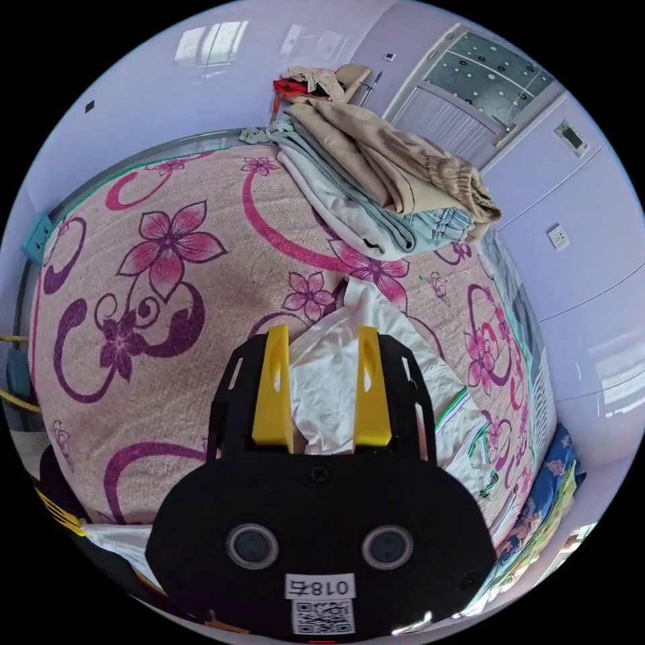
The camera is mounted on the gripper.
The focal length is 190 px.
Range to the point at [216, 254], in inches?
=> About 7.3 in.
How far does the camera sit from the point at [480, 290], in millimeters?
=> Roughly 374 mm.
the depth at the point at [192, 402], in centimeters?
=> Depth: 14.2 cm.
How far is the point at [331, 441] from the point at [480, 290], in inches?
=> 19.2 in
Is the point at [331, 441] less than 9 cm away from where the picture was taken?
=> no
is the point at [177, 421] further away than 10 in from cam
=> no
